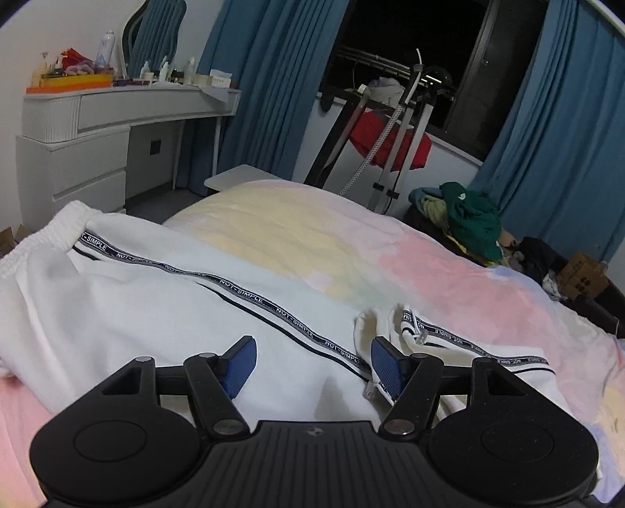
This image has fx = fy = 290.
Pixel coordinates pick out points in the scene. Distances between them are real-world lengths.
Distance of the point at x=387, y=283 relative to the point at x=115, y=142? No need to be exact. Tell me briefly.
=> roughly 108 centimetres
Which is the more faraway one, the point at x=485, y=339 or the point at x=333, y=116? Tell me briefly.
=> The point at x=333, y=116 lies farther out.
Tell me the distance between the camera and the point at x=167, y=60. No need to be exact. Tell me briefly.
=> Around 115 centimetres.
